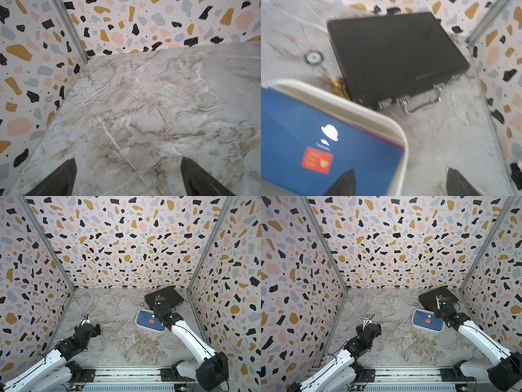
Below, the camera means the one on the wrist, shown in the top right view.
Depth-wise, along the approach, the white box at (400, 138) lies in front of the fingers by 0.124 m.
